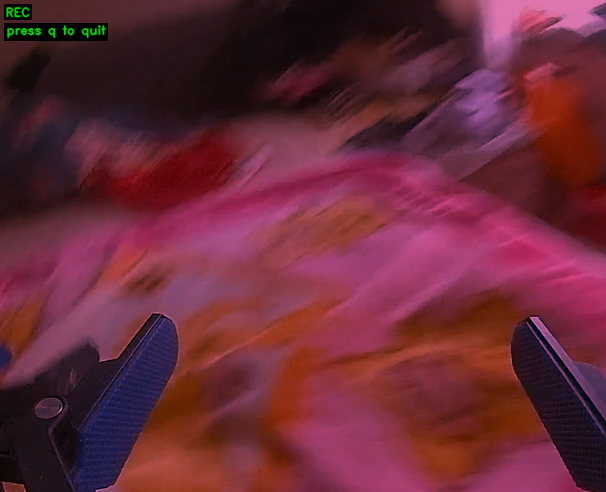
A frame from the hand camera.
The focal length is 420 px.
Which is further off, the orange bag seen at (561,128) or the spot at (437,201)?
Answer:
The orange bag seen at (561,128) is further.
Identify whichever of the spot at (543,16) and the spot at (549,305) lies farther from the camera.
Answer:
The spot at (543,16) is more distant.
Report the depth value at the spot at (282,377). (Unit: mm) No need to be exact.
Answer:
It's 338 mm away.
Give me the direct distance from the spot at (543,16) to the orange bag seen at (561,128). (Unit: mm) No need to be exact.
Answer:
Roughly 642 mm in a straight line.
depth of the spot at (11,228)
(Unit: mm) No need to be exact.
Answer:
It's about 1036 mm away.
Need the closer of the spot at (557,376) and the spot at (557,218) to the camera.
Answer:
The spot at (557,376) is closest.
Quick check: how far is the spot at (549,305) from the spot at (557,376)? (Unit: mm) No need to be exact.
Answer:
Looks like 322 mm.
